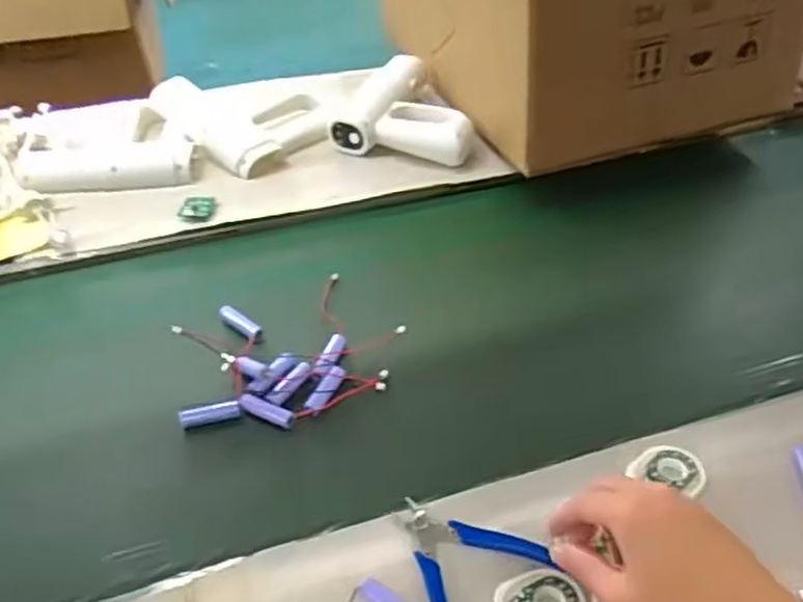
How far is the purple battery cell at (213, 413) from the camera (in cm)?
62.2
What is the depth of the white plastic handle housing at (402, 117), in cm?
95.9
